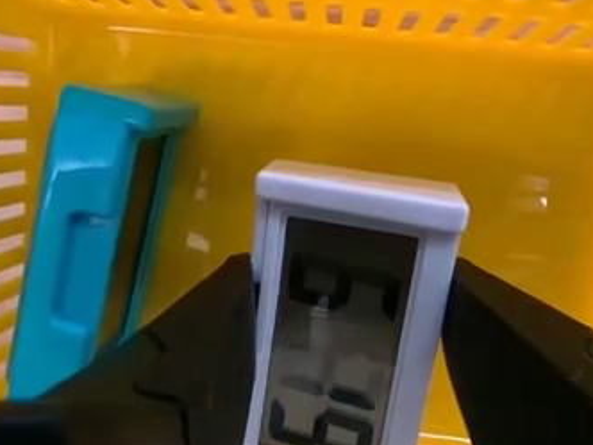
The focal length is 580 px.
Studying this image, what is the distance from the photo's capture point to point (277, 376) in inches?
3.98

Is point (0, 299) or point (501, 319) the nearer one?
point (501, 319)

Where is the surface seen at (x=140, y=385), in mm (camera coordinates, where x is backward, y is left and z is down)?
(-62, 17, 17)

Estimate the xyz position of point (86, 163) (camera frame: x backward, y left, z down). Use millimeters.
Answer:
(-94, 34, -10)

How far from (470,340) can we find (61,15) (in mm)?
103

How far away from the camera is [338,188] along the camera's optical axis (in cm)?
9.1

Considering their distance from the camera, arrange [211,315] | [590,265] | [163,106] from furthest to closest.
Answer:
1. [590,265]
2. [163,106]
3. [211,315]

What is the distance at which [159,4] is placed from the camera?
0.371ft

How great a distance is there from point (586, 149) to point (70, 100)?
0.102m

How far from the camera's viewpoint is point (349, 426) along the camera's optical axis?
0.102 metres

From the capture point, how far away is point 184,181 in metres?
0.129

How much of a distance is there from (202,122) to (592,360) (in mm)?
88

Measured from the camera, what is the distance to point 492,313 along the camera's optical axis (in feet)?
0.275

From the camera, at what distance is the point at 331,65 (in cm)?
12.1

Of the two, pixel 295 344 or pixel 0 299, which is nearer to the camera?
pixel 295 344

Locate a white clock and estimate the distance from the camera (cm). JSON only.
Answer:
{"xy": [347, 333], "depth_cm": 9.8}

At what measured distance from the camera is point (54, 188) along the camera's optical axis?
0.095m

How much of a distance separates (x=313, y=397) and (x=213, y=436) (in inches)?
1.21
